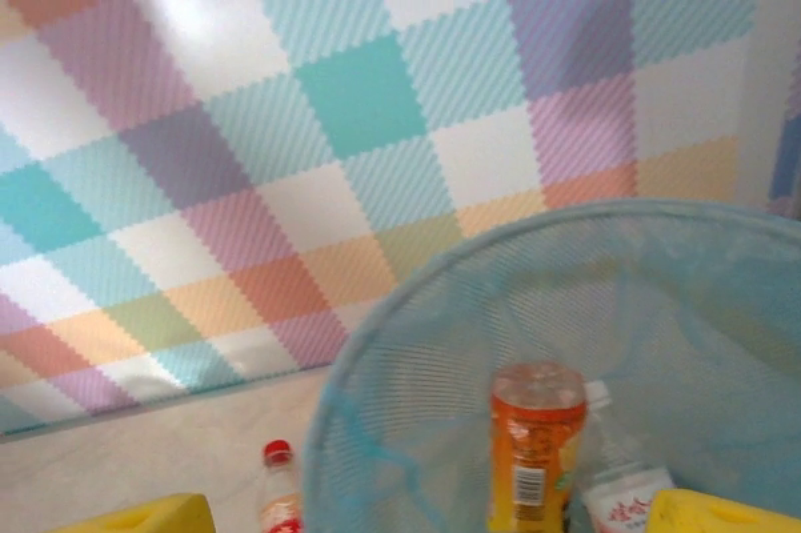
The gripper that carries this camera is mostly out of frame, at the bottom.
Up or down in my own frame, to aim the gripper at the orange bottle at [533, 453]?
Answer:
Move down.
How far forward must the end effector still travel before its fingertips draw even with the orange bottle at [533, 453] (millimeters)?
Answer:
The orange bottle at [533, 453]: 187 millimeters.
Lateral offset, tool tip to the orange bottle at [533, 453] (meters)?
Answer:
That's 0.068 meters right.
